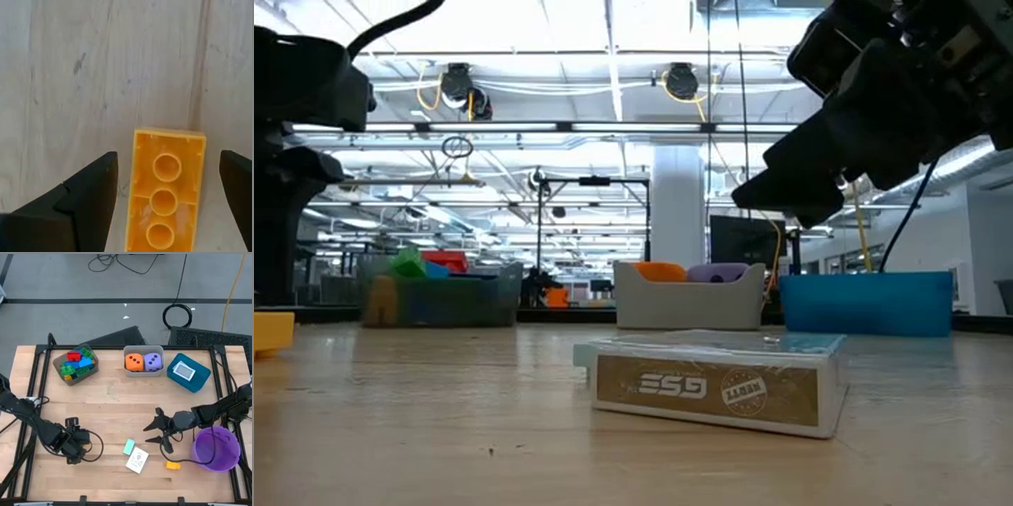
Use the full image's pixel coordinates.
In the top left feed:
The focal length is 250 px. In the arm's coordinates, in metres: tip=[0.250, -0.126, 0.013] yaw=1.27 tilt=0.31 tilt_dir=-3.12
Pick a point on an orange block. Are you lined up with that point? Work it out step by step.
Orange block: at (164, 192)
Spot straight below the gripper: (167, 156)
Error right in the image: about -0.001 m
Error up in the image: about -0.018 m
Image right, in the arm's axes = (cos(yaw), sin(yaw)) = (cos(1.27), sin(1.27)) = (0.296, 0.955)
Image up, in the arm's axes = (-sin(yaw), cos(yaw)) = (-0.955, 0.296)
Move = error right * image right + error up * image up = -0.001 * (0.296, 0.955) + (-0.018) * (-0.955, 0.296) = (0.017, -0.006) m
Target = tip + move = (0.250, -0.126) + (0.017, -0.006) = (0.267, -0.132) m
Length of the move = sqrt(0.017^2 + (-0.006)^2) = 0.018 m
Lined up (within 0.02 m)? 0.018 < 0.02, so yes
